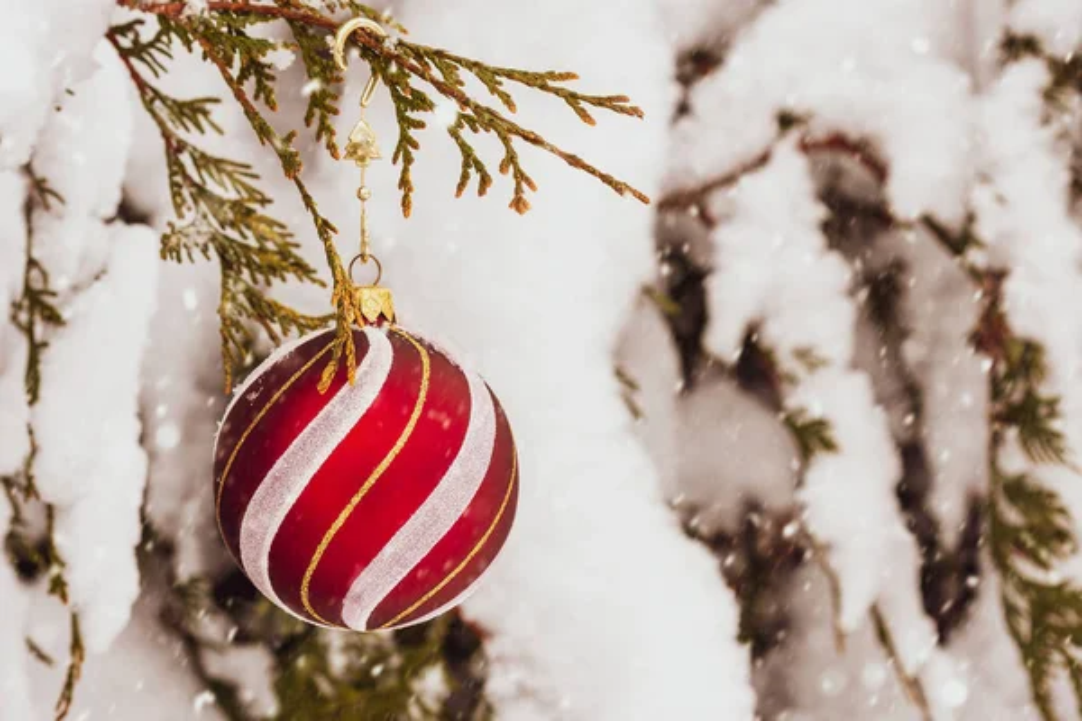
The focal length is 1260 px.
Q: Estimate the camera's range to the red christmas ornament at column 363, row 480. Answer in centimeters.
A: ~28.4 centimeters
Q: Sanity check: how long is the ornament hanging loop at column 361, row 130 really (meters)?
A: ~0.063 meters
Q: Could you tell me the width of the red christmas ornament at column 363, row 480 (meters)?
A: ~0.069 meters
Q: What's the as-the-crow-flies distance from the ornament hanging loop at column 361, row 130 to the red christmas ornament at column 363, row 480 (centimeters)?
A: ~8.2 centimeters
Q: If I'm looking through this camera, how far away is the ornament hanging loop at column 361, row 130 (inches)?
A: ~11.7 inches
